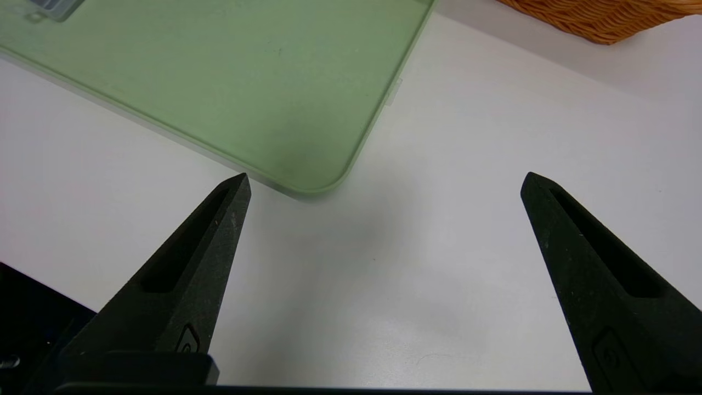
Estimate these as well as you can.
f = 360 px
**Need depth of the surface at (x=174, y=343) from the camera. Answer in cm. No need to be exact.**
7

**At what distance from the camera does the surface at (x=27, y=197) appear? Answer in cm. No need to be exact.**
28

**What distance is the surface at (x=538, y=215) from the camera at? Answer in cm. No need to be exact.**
11

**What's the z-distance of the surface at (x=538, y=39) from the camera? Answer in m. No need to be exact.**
0.34

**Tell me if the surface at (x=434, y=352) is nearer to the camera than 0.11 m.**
no

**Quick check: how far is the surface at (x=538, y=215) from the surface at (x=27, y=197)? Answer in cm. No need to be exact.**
36

